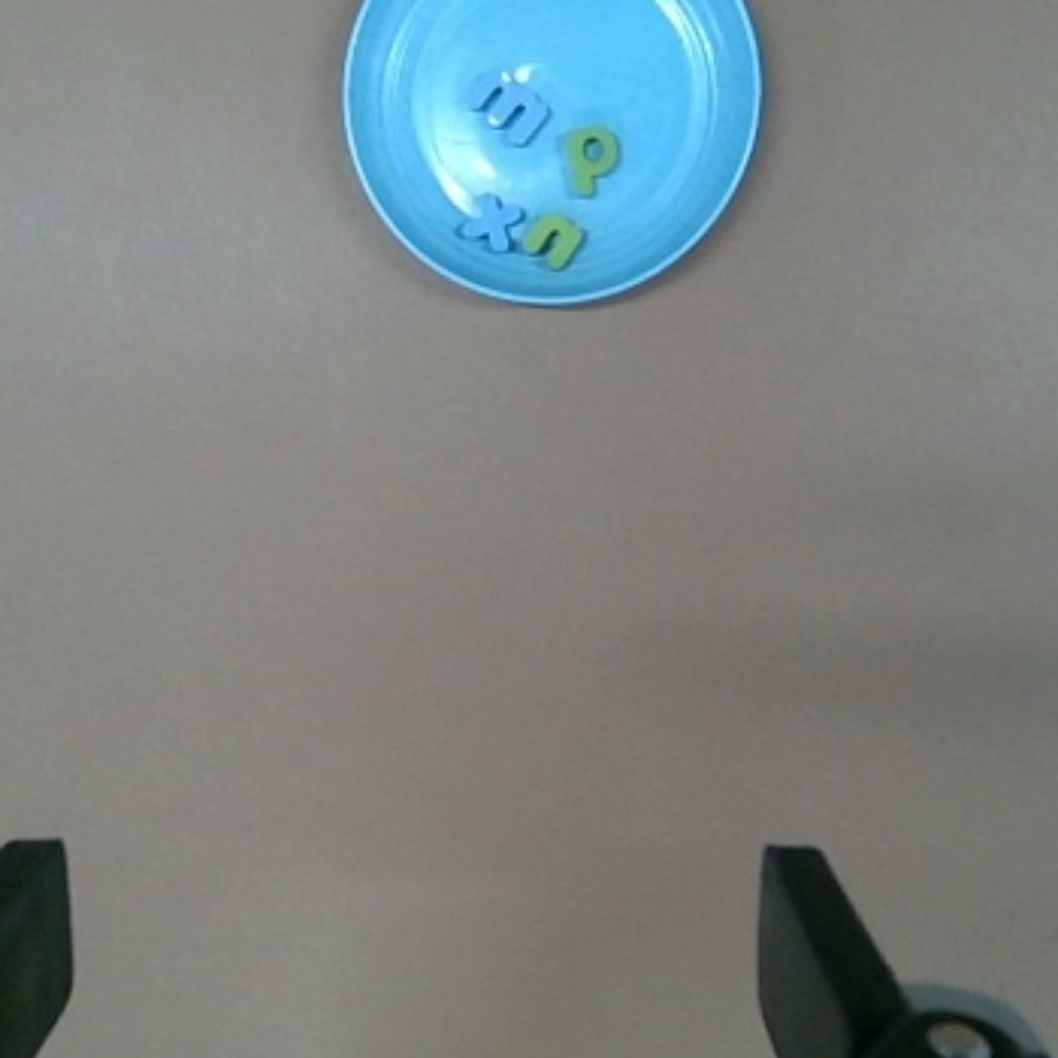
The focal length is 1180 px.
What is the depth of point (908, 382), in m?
0.586
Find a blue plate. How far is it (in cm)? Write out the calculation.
Pixel: (554, 55)
Opposite edges: (346, 92), (760, 92)
Span in the image = 760 − 346 = 414 px
Real span ≈ 19.9 cm
Distance from the camera = focal length × real span / span in the image = 1180 × 19.9 / 414 = 56.7 cm
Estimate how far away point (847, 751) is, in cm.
60.8
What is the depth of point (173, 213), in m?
0.595
